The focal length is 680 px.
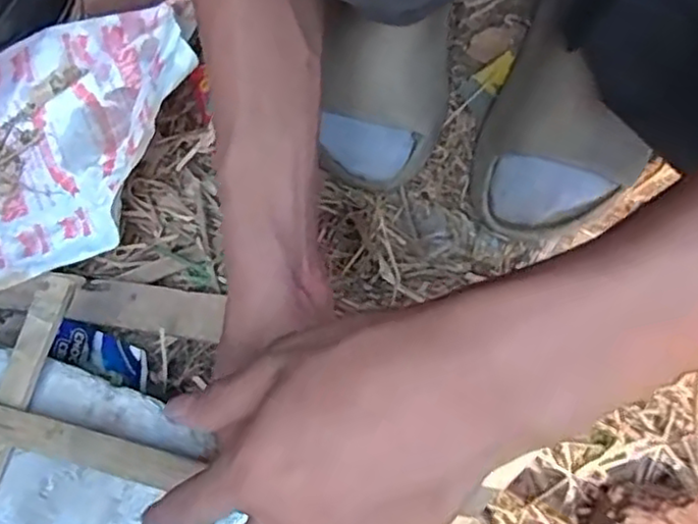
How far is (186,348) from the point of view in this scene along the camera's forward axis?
467 millimetres

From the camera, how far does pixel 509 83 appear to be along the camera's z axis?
54.2cm

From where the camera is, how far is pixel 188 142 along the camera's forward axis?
0.51 metres

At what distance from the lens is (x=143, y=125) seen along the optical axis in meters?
0.45

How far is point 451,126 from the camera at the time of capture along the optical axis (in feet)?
1.77

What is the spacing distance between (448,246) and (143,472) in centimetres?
27.6

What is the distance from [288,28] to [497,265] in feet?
0.84

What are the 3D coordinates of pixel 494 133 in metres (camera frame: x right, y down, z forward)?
(0.103, -0.095, 0.526)

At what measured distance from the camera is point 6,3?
1.525 feet

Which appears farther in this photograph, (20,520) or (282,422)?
(20,520)

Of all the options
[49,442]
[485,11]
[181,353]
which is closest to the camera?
[49,442]

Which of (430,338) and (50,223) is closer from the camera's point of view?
(430,338)

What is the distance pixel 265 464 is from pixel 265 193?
0.490 ft

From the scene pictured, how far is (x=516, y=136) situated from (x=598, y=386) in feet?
1.05

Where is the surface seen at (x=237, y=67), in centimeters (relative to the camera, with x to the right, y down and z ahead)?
(-5.7, -9.8, 33.9)

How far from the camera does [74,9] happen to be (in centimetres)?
56.9

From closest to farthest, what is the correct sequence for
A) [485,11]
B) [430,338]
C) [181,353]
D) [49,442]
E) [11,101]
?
1. [430,338]
2. [49,442]
3. [181,353]
4. [11,101]
5. [485,11]

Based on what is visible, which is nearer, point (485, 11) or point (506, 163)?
point (506, 163)

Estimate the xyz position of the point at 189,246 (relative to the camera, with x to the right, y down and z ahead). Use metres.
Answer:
(-0.121, -0.012, 0.494)

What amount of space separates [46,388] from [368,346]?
0.789 ft

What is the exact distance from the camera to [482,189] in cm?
52.0

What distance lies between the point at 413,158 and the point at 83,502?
1.069ft

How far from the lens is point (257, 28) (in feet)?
1.11
